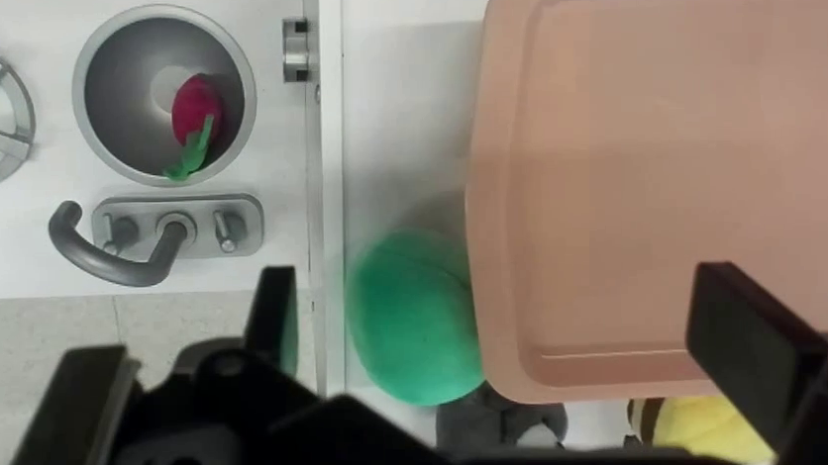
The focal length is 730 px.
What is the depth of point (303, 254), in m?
0.707
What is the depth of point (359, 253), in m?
0.292
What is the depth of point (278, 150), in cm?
68.0
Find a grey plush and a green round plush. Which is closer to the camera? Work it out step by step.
Grey plush: pixel (477, 421), depth: about 30.7 cm
Green round plush: pixel (413, 319), depth: about 26.0 cm
Depths: 26.0 < 30.7
Answer: green round plush
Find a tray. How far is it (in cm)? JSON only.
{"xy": [755, 156], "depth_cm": 24.7}
